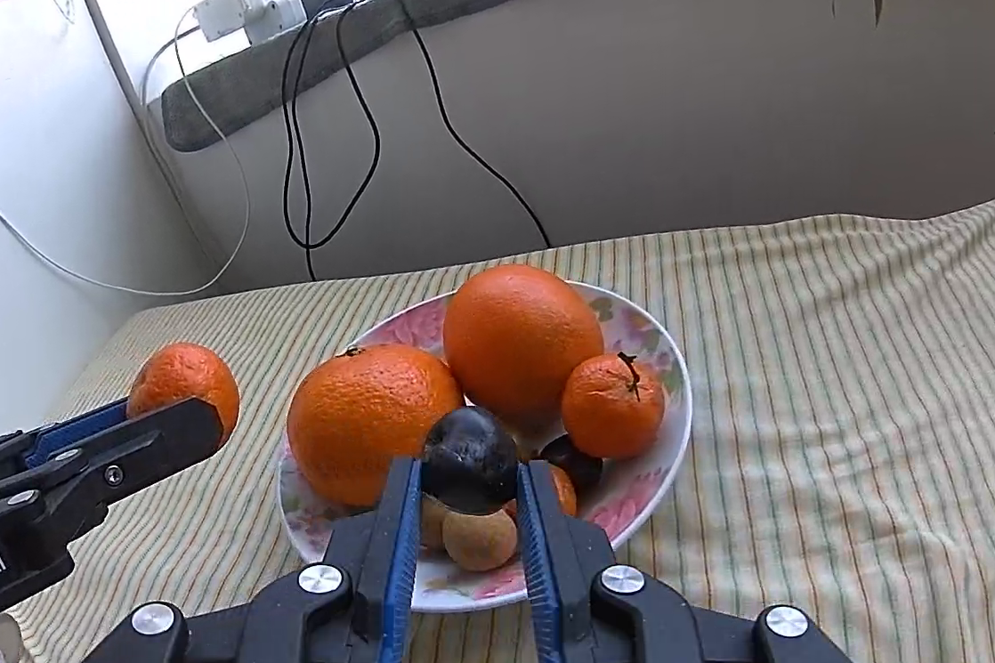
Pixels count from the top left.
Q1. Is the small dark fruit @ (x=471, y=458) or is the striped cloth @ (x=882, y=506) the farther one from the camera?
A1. The striped cloth.

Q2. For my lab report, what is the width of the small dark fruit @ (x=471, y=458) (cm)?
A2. About 2.1 cm.

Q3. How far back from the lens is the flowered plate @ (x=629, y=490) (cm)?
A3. About 17.6 cm.

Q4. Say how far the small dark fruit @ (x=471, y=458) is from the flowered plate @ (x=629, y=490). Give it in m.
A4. About 0.084 m.

